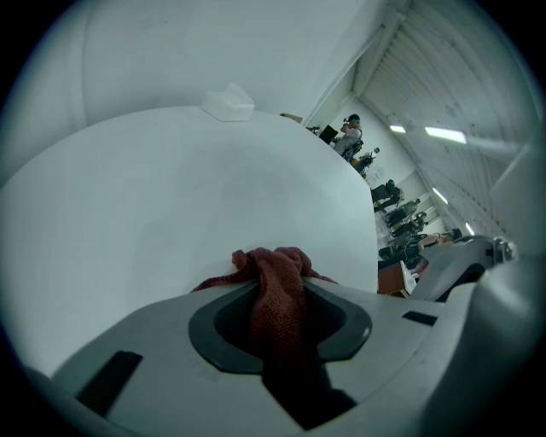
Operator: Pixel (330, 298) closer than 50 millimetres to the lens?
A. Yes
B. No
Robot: B. No
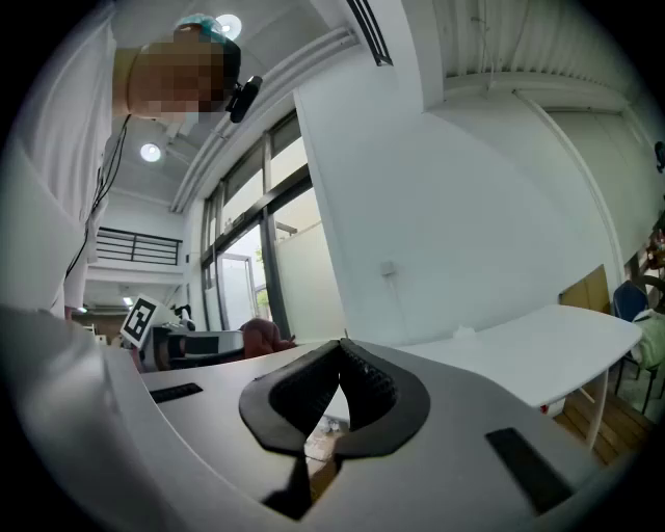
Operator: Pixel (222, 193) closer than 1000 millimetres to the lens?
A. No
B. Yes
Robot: A. No
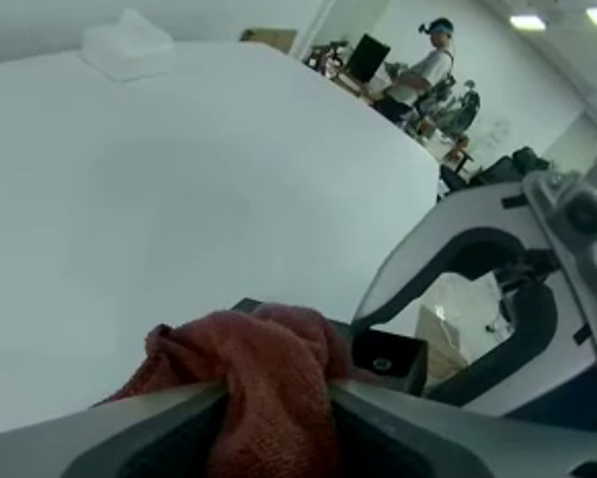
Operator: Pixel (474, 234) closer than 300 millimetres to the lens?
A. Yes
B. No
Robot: A. Yes
